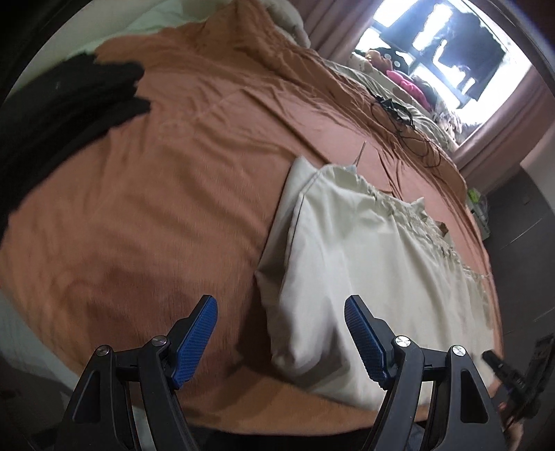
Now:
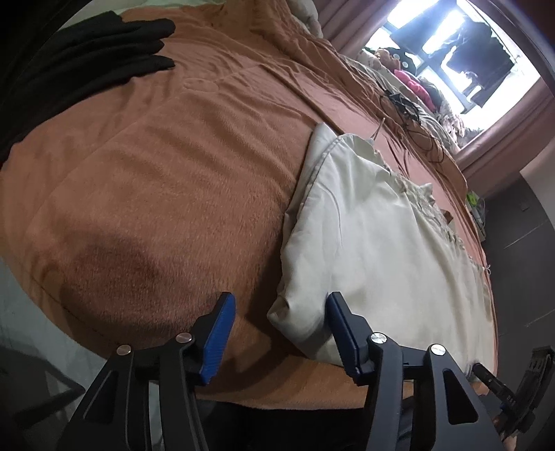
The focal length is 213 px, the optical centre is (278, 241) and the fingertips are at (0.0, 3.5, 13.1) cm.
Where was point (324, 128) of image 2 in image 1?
[301, 164]
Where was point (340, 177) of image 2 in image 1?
[316, 218]
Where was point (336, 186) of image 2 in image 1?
[314, 228]
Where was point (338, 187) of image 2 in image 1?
[316, 228]
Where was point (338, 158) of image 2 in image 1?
[314, 198]
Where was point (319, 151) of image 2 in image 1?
[293, 194]
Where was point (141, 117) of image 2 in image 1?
[119, 182]
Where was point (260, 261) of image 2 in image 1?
[235, 327]
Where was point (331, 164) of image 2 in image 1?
[307, 206]
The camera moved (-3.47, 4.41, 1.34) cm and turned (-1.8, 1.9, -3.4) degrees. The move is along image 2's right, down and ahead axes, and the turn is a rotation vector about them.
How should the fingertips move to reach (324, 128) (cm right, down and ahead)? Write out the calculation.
In image 1: (301, 164)
Lens distortion: too large to triangulate
Estimated depth ≈ 27.0 cm
Right of the camera ≈ 6.6 cm
Down from the camera ≈ -16.0 cm
From the fingertips = (right, down, depth) − fingertips = (6.6, -16.0, 27.0) − (0.0, 3.5, 13.1) = (6.6, -19.5, 13.9) cm
Between the fingers? no
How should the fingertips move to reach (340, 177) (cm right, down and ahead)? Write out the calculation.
In image 1: (316, 218)
Lens distortion: too large to triangulate
Estimated depth ≈ 21.5 cm
Right of the camera ≈ 6.6 cm
Down from the camera ≈ -6.9 cm
From the fingertips = (right, down, depth) − fingertips = (6.6, -6.9, 21.5) − (0.0, 3.5, 13.1) = (6.6, -10.4, 8.4) cm
Between the fingers? no
